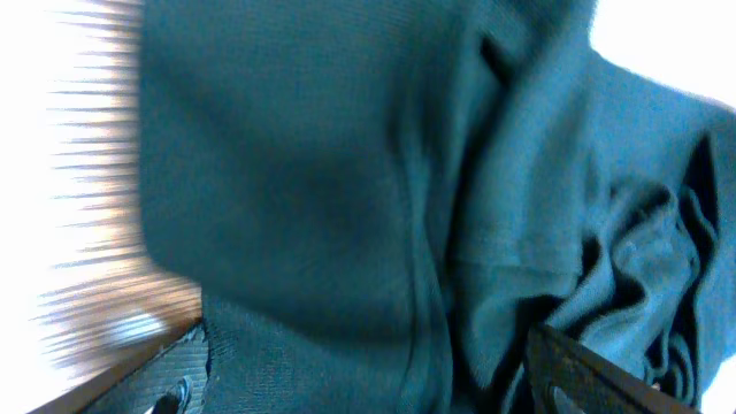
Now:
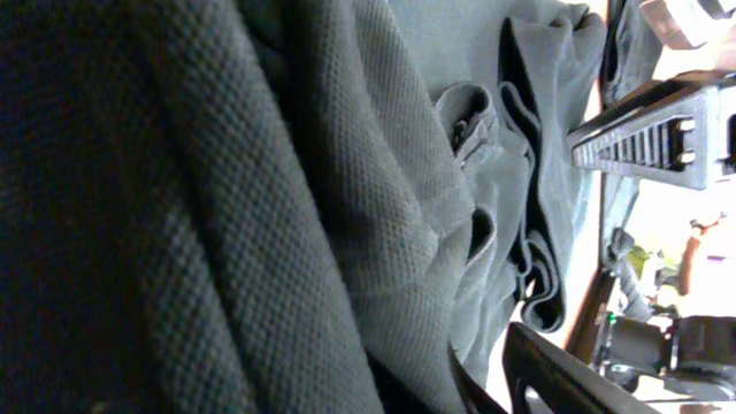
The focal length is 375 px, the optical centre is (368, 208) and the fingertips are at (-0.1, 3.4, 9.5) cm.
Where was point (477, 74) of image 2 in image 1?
[664, 174]
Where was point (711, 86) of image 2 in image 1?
out of view
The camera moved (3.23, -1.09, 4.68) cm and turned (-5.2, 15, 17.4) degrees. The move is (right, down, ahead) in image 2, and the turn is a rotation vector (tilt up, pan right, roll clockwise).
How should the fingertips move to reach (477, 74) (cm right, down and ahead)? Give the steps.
Match in image 1: (664, 174)
Lens distortion: small, but the shift is too small to rely on once the turn is undone
Depth by eye ≈ 18.8 cm
Right of the camera = (x - centre x) × depth / focal length = (477 - 368) × 18.8 / 375 = 5.5 cm
Down from the camera = (y - centre y) × depth / focal length = (74 - 208) × 18.8 / 375 = -6.7 cm
Offset = (right, down, depth) - fingertips = (5.5, -6.7, 18.8) - (-0.1, 3.4, 9.5) = (5.6, -10.1, 9.3) cm
Would closing now pinch that exact spot? no
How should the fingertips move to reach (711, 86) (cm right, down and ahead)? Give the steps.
Match in image 1: out of view, so can't triangulate
Depth by eye ≈ 21.2 cm
Right of the camera ≈ 19.7 cm
Down from the camera ≈ -7.0 cm
Offset = (right, down, depth) - fingertips = (19.7, -7.0, 21.2) - (-0.1, 3.4, 9.5) = (19.8, -10.4, 11.7) cm
Would closing now pinch that exact spot? no
